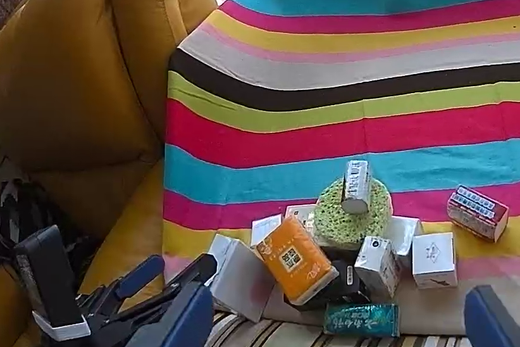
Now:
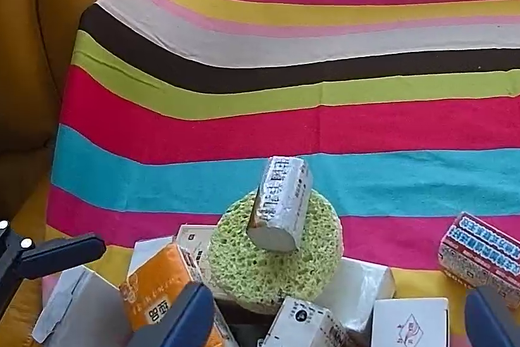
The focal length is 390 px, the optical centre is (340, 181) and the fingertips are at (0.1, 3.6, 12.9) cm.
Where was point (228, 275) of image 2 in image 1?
[329, 230]
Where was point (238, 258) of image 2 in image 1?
[333, 219]
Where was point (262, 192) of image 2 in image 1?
[346, 181]
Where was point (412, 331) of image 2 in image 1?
[434, 251]
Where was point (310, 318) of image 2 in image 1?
[380, 244]
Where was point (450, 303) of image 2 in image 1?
[454, 235]
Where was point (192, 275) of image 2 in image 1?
[306, 232]
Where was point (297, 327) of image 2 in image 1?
[373, 250]
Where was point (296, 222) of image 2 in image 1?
[367, 196]
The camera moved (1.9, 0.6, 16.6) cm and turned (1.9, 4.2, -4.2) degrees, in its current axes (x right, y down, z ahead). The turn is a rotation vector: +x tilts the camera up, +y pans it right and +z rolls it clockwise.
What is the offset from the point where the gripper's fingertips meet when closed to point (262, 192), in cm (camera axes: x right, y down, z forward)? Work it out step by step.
In image 1: (346, 181)
Lens distortion: small
Without the rotation = (346, 181) rotated by (-1.9, -4.2, 4.2) degrees = (317, 193)
Shift in x = 317 - 262 = 55 px
Pixels from centre = 317 - 340 = -23 px
Depth = (focal length * move right - pixels from centre * move ahead) / shift = (390 * 1.9 - (-23) * 16.6) / 55 = (741 - (-381.8)) / 55 = 1122.8 / 55 = 20.4 cm
Right of the camera = (x - centre x) * depth / focal length = (262 - 340) * 20.4 / 390 = -4.1 cm
Down from the camera = (y - centre y) * depth / focal length = (192 - 181) * 20.4 / 390 = 0.6 cm
Offset = (right, down, depth) - fingertips = (-4.1, 0.6, 20.4) - (0.1, 3.6, 12.9) = (-4.2, -3.0, 7.5) cm
Between the fingers? no
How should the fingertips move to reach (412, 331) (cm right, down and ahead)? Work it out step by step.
In image 1: (434, 251)
Lens distortion: too large to triangulate
Estimated depth ≈ 18.2 cm
Right of the camera ≈ 3.6 cm
Down from the camera ≈ 7.5 cm
Offset = (right, down, depth) - fingertips = (3.6, 7.5, 18.2) - (0.1, 3.6, 12.9) = (3.5, 3.9, 5.3) cm
Between the fingers? no
